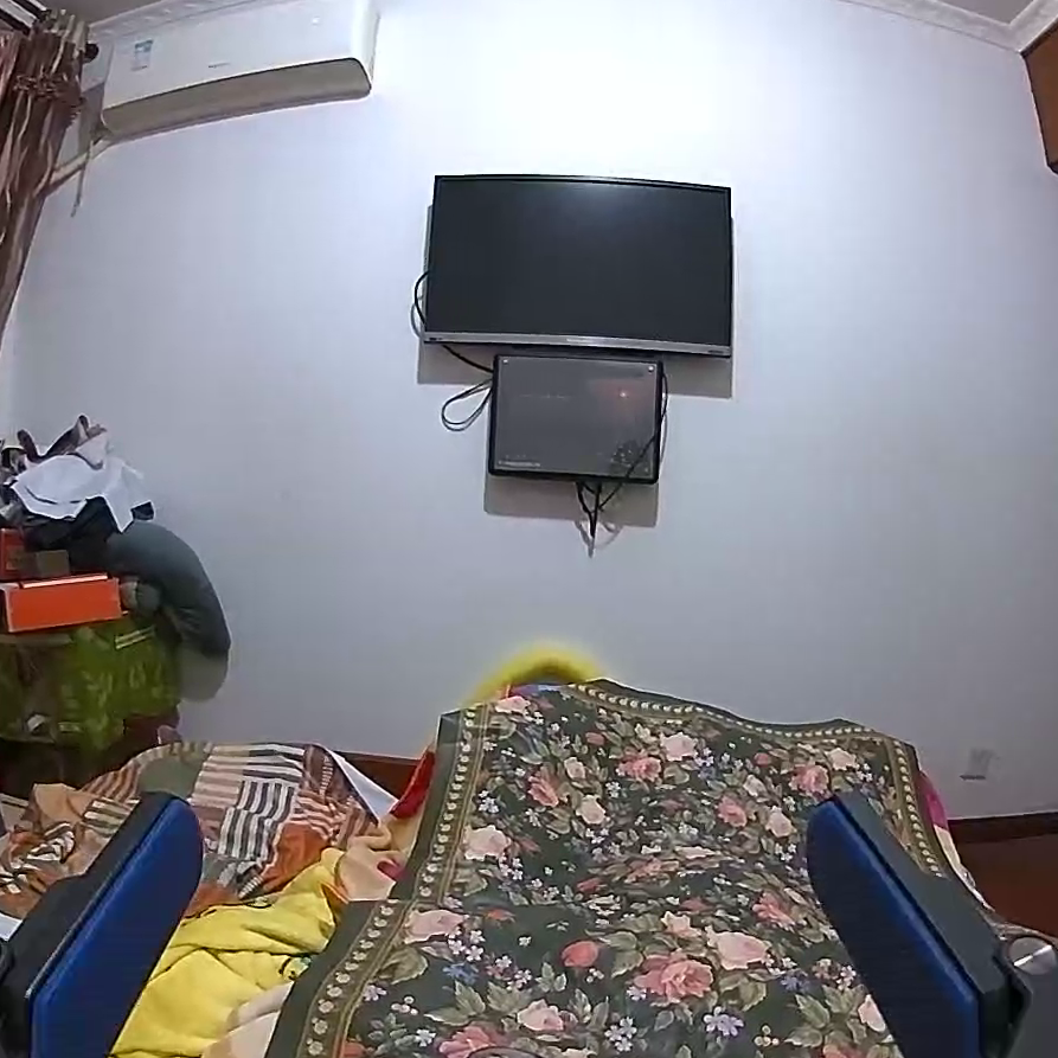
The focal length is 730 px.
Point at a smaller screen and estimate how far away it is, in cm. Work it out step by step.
Pixel: (576, 418)
Edges: (486, 416), (663, 424)
Span in pixels = sqrt((663 - 486)^2 + (424 - 416)^2) = 177 px
Physical span: about 41.4 cm
Depth = focal length * physical span / span in pixels = 730 * 41.4 / 177 = 170.7 cm
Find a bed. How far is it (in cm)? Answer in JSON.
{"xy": [622, 895], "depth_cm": 65.6}
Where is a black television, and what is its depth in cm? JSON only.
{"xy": [581, 257], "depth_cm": 161.2}
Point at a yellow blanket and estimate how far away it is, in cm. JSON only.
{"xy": [218, 1013], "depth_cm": 49.3}
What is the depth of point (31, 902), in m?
0.71
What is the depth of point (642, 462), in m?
1.66
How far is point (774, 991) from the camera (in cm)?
46.7
